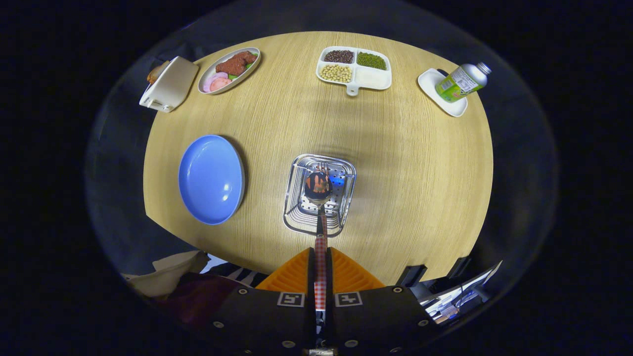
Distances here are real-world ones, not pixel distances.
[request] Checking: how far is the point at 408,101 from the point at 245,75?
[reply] 35.9 centimetres
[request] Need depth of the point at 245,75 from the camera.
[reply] 25.8 centimetres
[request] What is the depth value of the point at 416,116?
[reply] 24.5 centimetres
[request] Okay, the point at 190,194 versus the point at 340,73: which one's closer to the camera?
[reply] The point at 340,73
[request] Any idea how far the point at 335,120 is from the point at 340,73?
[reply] 12.0 centimetres
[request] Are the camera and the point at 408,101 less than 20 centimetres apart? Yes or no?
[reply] No
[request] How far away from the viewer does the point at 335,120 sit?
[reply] 26.3 centimetres
